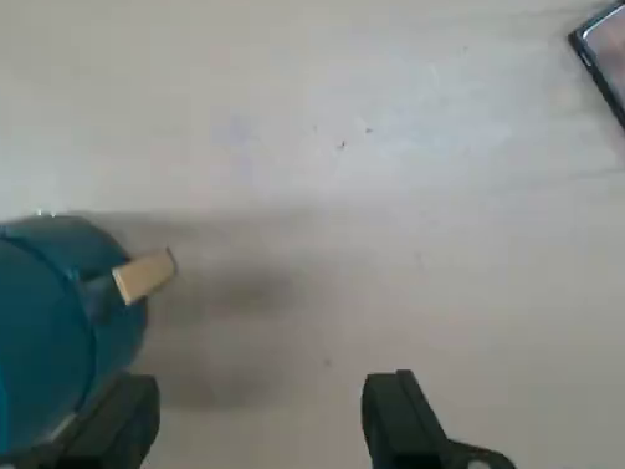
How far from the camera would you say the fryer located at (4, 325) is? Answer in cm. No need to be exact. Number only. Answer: 36
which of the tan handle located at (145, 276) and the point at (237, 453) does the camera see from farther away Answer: point at (237, 453)
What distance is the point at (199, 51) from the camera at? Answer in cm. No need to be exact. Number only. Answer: 54
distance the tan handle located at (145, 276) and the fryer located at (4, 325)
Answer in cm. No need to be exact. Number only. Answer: 16
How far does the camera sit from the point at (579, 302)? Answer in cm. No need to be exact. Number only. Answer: 58
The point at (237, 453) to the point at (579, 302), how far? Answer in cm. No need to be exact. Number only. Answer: 46
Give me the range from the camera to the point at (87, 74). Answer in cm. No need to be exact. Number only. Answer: 55
